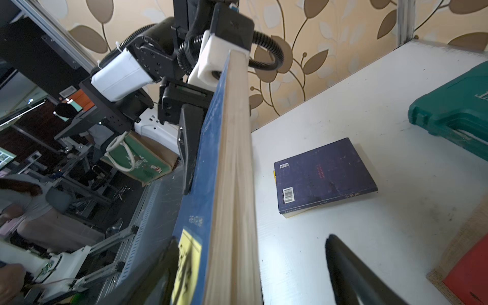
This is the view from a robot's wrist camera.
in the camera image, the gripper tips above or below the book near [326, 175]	below
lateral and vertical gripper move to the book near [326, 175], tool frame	right by 18cm, then down by 14cm
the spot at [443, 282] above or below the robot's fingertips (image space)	below
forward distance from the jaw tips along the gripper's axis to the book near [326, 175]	28cm
